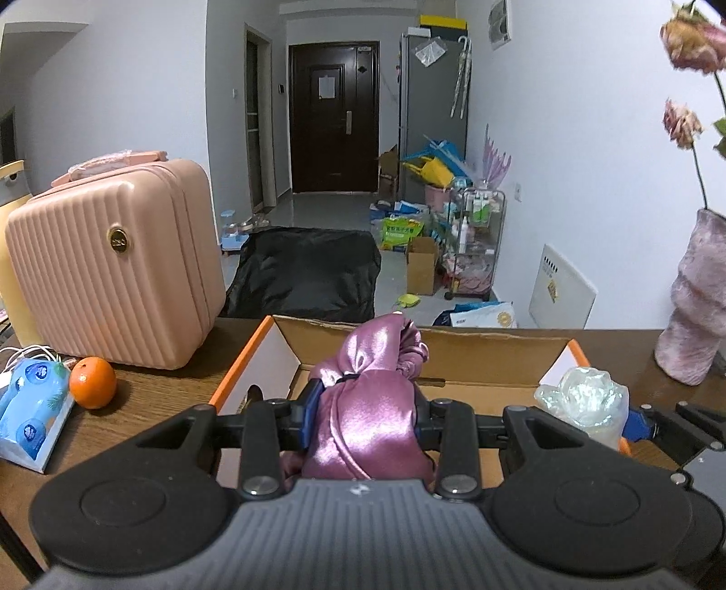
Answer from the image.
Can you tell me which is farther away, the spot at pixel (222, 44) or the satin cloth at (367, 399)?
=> The spot at pixel (222, 44)
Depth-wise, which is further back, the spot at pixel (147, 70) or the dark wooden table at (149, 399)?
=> The spot at pixel (147, 70)
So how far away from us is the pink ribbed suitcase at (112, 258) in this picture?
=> 27.5 cm
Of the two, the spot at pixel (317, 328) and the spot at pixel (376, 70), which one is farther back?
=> The spot at pixel (376, 70)
